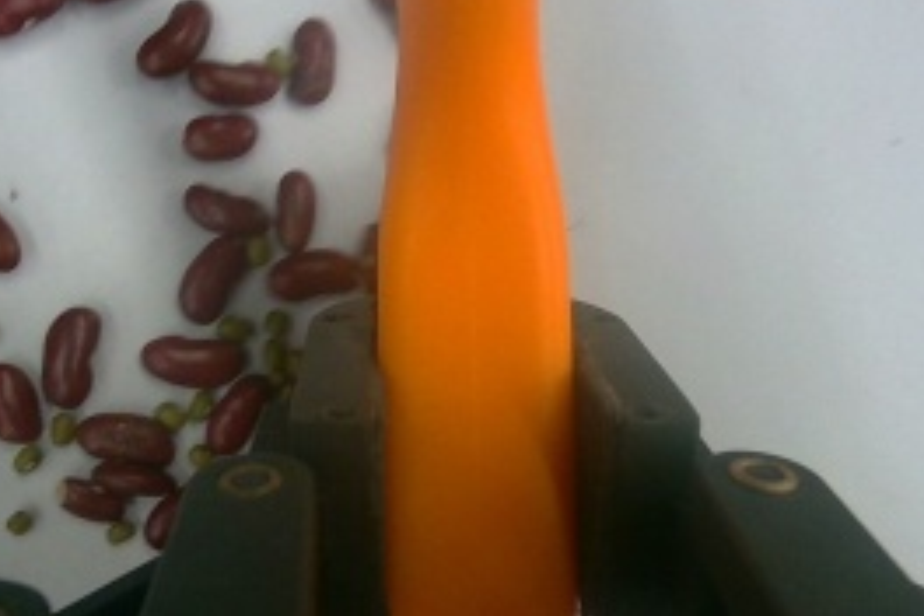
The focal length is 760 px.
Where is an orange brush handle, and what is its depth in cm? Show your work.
Pixel: (474, 281)
Endpoints: (383, 372), (568, 369)
Apparent size = sqrt((568 - 383)**2 + (372 - 369)**2) = 185 px
Physical size ~ 1.8 cm
Depth = focal length * physical size / apparent size = 760 * 1.8 / 185 = 7.4 cm
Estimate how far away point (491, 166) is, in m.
0.072
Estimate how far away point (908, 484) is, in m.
0.196
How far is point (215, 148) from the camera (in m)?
0.136
